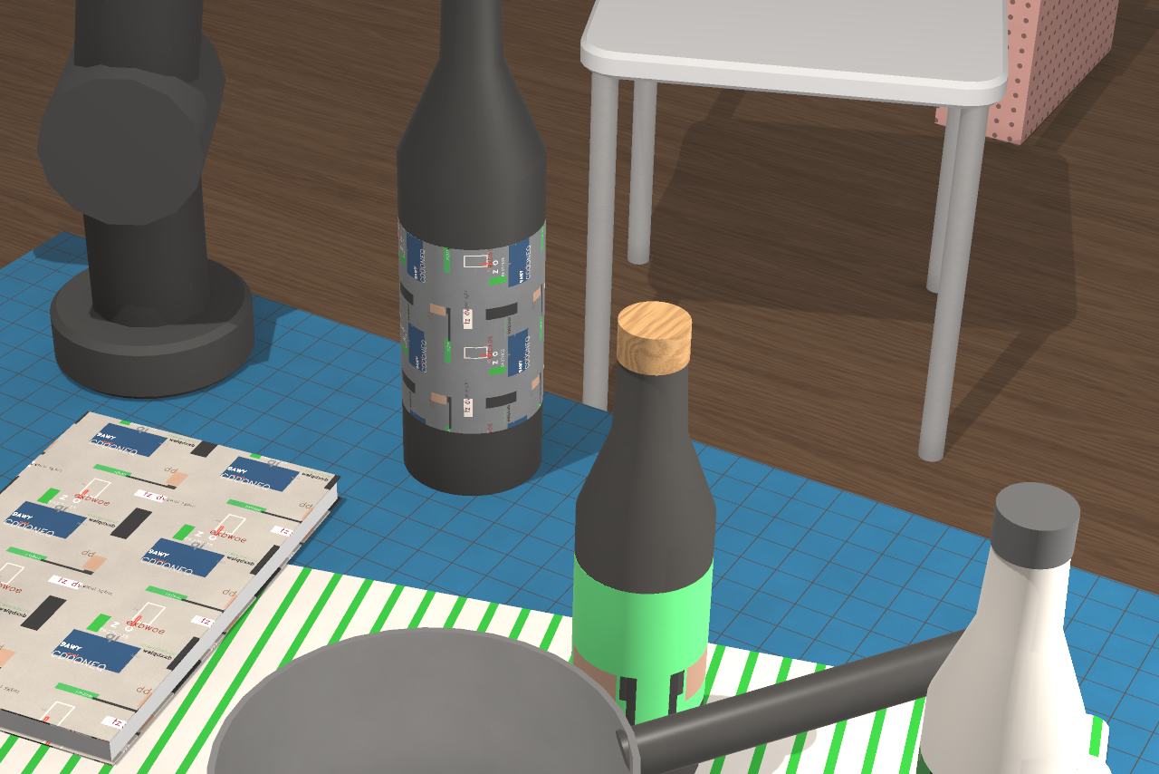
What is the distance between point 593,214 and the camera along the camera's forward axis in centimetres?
241.8

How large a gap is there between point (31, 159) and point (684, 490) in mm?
2317

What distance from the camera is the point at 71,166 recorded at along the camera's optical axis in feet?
3.969

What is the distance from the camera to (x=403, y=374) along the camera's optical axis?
1199 mm

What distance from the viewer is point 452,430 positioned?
1.188m

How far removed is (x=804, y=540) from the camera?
1182mm

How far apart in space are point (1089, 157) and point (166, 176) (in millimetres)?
2175

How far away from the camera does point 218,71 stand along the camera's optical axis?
50.15 inches

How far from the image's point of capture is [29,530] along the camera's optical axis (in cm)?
114.6

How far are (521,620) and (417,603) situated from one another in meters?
0.053

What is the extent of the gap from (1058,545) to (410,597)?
419 mm

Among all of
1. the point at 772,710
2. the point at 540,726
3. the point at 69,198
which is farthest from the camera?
the point at 69,198

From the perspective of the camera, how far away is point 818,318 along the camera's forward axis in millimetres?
2774

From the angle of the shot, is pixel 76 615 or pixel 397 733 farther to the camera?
pixel 76 615

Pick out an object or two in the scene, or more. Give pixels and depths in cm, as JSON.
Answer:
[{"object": "bottle", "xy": [1012, 653], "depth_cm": 82.5}]

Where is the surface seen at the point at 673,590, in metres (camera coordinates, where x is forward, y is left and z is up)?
(0.952, -0.039, -0.086)

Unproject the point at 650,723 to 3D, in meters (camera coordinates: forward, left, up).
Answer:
(0.909, -0.029, -0.135)

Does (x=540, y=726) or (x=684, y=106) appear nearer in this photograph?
(x=540, y=726)
